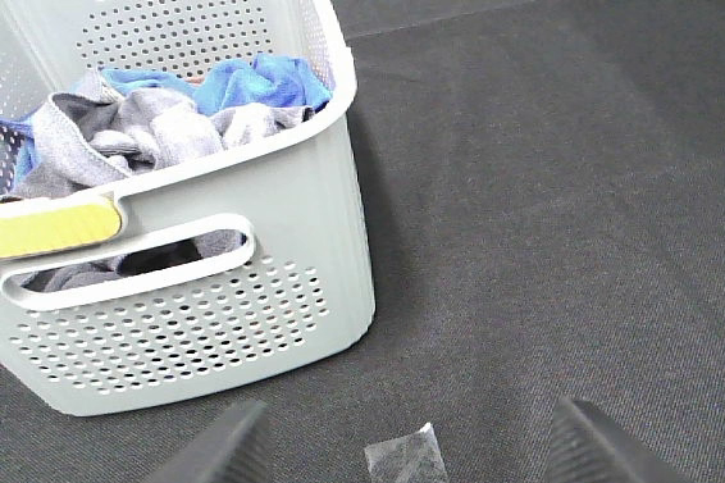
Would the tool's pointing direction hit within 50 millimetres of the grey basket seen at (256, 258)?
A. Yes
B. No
B.
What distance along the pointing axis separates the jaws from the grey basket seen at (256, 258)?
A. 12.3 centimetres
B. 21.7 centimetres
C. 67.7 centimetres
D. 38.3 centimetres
B.
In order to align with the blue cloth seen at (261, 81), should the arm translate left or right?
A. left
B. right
A.
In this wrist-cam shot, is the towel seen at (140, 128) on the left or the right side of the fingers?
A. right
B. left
B.
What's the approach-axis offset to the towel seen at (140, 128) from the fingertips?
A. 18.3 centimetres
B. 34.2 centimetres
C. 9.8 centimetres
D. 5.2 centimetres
B.
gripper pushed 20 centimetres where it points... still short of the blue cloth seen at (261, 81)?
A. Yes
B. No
A.
